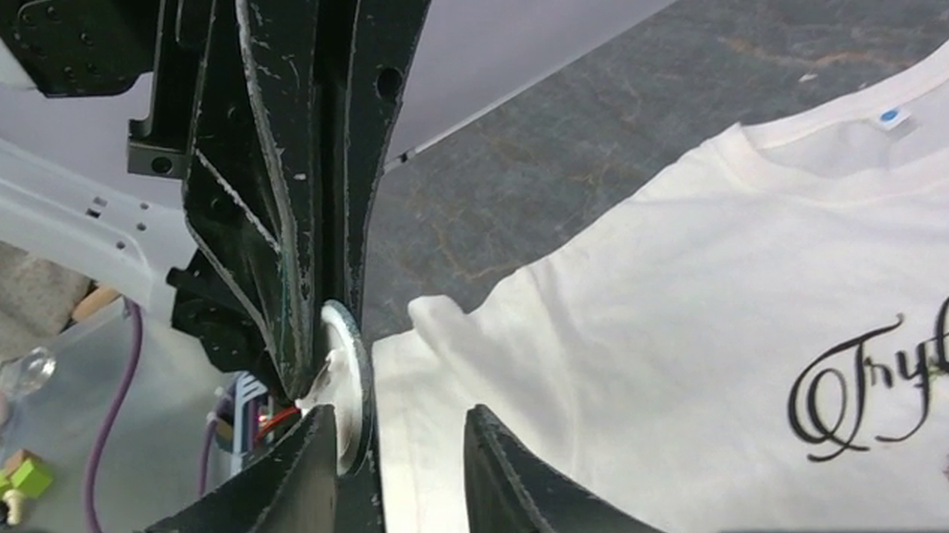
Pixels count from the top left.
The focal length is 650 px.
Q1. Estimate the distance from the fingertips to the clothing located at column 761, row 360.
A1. 285 mm.

